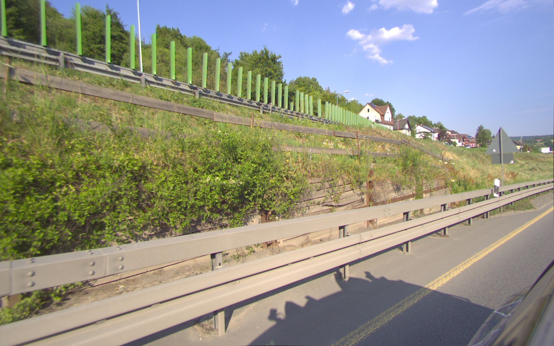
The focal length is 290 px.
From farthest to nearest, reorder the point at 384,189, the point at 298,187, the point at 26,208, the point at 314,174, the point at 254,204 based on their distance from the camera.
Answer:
the point at 384,189 > the point at 314,174 > the point at 298,187 > the point at 254,204 > the point at 26,208

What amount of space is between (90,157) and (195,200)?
4.43ft

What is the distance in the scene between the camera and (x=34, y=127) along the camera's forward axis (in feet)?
10.6

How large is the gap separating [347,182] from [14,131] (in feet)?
20.3

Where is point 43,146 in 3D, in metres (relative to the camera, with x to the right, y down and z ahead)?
(-2.52, -0.25, 3.14)

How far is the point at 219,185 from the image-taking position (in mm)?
3976

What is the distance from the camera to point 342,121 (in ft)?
76.4

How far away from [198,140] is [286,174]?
2.12 metres

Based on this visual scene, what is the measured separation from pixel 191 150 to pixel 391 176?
6372 mm

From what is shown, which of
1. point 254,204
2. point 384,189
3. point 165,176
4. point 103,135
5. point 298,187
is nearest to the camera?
point 165,176

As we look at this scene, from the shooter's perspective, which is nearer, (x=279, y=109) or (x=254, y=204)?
(x=254, y=204)

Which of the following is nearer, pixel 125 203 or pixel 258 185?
pixel 125 203

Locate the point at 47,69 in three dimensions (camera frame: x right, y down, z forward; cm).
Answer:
(-259, -111, 329)

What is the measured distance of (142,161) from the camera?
3.65m

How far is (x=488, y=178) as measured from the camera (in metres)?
18.5

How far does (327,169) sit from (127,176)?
4382 millimetres

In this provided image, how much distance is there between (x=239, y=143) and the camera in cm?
468

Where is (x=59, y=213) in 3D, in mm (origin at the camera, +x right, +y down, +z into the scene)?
(-2228, 438, 2979)

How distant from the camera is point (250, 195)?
15.5ft

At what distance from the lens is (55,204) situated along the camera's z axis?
2.98m

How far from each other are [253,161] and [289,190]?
84 cm

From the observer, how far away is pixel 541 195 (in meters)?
15.9

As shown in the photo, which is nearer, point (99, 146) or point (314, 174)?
point (99, 146)
